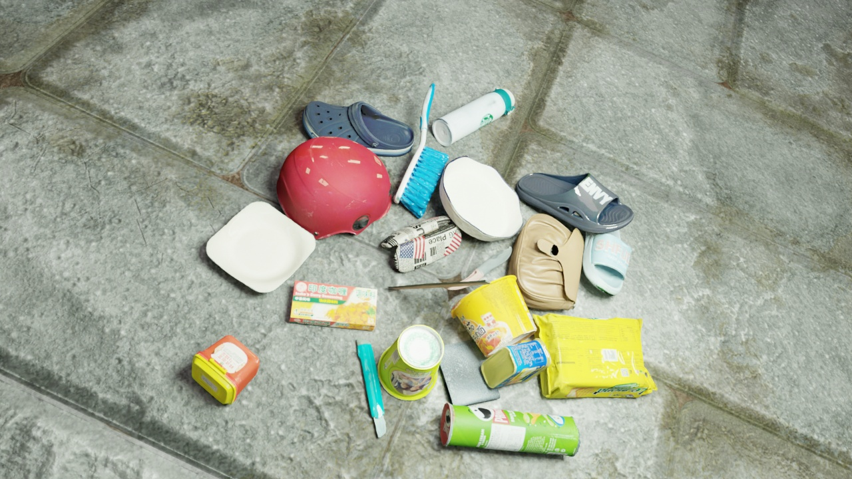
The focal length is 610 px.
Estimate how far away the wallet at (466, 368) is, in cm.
113.1
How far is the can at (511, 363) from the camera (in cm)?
110.5
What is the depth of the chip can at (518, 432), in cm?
106.3
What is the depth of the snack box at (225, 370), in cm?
101.0
